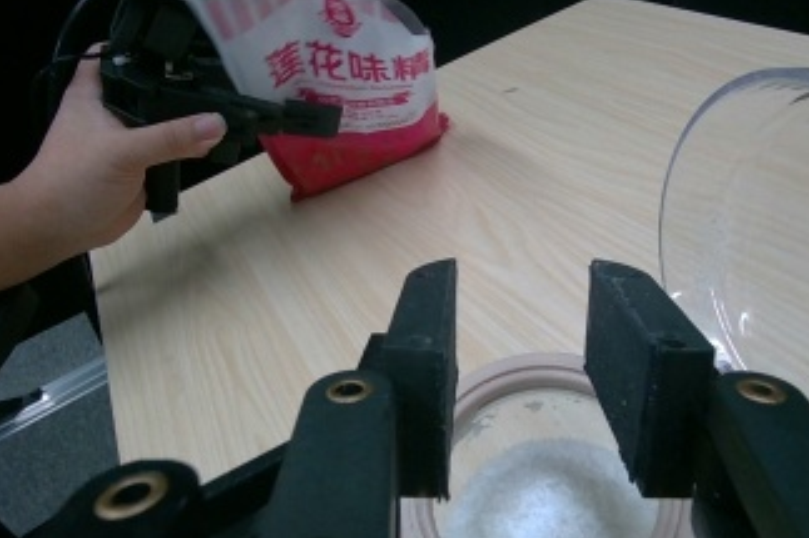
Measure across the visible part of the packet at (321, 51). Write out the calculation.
Physical span ≈ 11.6 cm
Edge pixels: (243, 92), (405, 8)
Apparent span = √((405 - 243)² + (92 - 8)²) = 182 px
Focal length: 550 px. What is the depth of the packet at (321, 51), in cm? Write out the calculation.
Distance = focal length · physical span / apparent span = 550 · 11.6 / 182 = 35.1 cm
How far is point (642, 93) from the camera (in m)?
0.447
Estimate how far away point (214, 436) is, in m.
0.287
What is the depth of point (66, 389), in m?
1.246
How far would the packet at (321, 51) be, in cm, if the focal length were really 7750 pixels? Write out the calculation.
Distance = focal length · physical span / apparent span = 7750 · 11.6 / 182 = 494.0 cm
